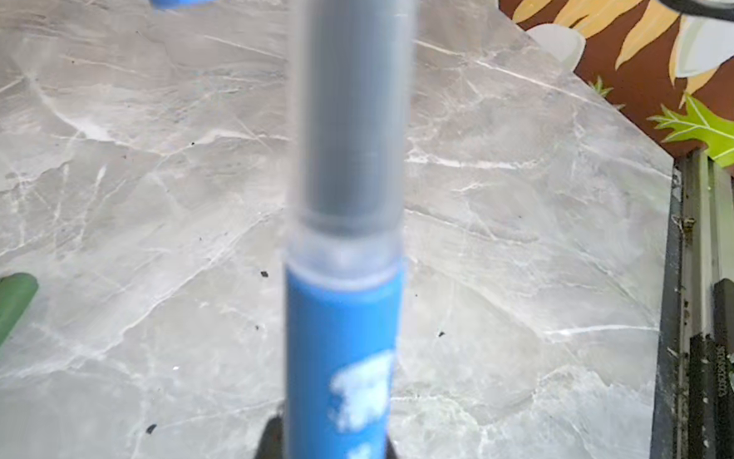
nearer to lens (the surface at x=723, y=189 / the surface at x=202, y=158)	The surface at x=202, y=158.
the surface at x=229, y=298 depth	262mm.
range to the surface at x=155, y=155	278mm.
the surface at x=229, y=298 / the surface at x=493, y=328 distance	158mm.
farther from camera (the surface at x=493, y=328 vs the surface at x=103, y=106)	The surface at x=493, y=328.
